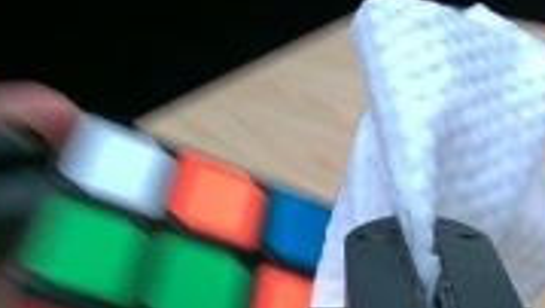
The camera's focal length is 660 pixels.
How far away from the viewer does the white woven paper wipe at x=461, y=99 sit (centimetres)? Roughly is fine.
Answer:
about 12 cm
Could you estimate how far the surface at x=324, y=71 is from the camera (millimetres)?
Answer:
about 555 mm
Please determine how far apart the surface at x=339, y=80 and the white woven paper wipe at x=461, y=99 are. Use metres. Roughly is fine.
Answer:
about 0.42 m
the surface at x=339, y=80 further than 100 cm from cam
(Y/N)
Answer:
N
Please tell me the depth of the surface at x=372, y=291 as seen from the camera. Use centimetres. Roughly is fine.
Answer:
about 8 cm
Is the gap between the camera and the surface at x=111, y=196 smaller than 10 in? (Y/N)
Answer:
Y
